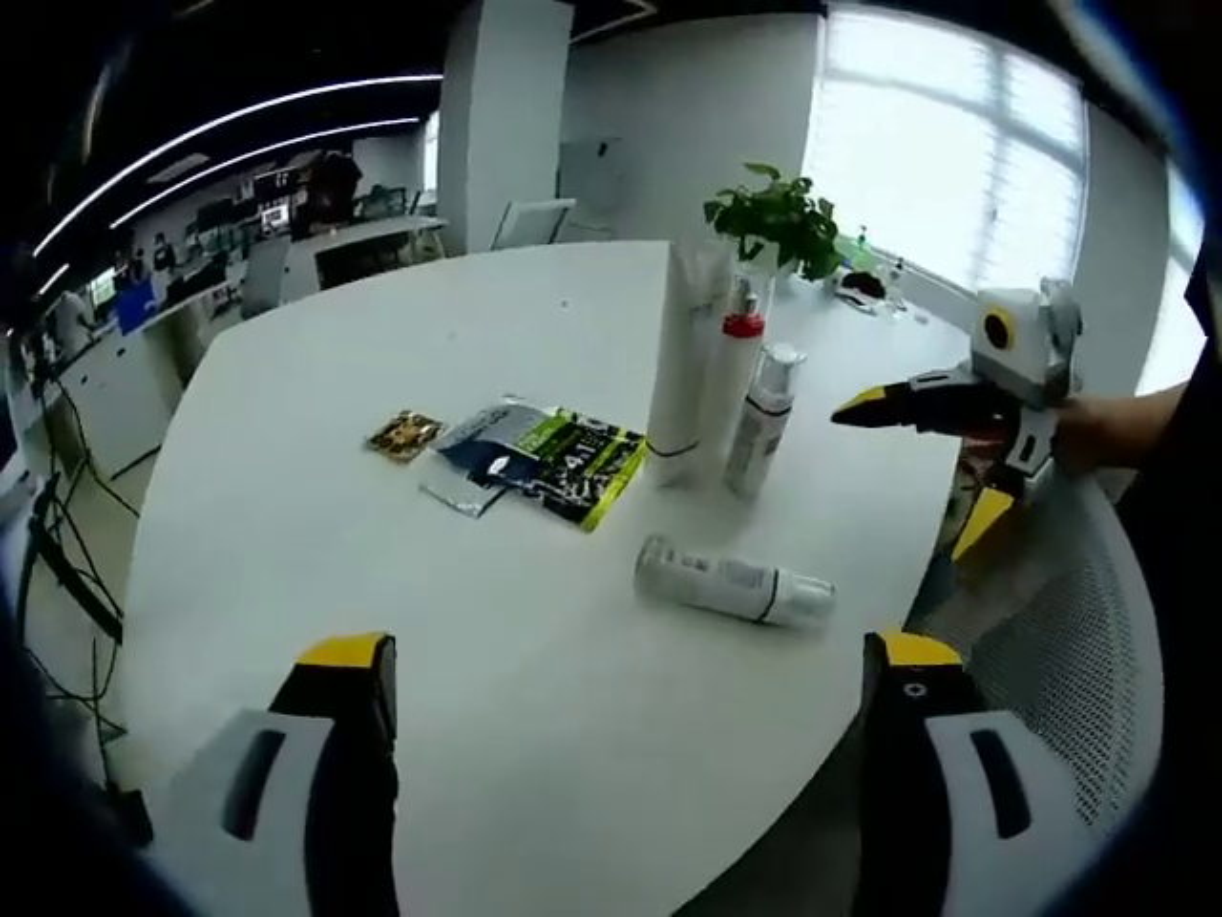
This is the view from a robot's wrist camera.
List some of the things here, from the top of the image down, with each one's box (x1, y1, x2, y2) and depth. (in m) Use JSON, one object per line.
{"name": "green potted plant", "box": [703, 162, 840, 309], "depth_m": 0.812}
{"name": "gray mesh chair", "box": [491, 199, 577, 250], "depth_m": 1.133}
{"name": "white cylindrical bottle", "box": [699, 279, 766, 480], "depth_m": 0.272}
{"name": "white cylindrical bottle", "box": [724, 344, 806, 497], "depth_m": 0.263}
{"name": "small brown snack packet", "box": [367, 411, 443, 464], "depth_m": 0.339}
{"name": "white cylindrical bottle", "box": [634, 535, 836, 629], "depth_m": 0.215}

